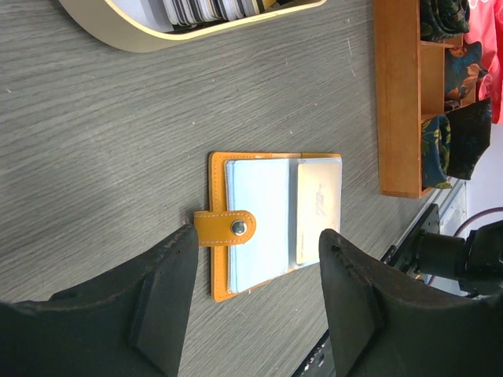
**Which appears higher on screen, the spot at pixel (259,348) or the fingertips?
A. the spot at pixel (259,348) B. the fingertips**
B

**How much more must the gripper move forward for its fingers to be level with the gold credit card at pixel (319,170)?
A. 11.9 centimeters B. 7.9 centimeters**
A

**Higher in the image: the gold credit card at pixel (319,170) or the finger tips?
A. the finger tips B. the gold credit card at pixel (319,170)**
B

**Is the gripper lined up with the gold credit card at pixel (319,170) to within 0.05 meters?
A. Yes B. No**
B

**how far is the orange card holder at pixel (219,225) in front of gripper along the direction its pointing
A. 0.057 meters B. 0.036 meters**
B

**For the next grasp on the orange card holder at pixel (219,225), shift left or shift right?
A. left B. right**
A

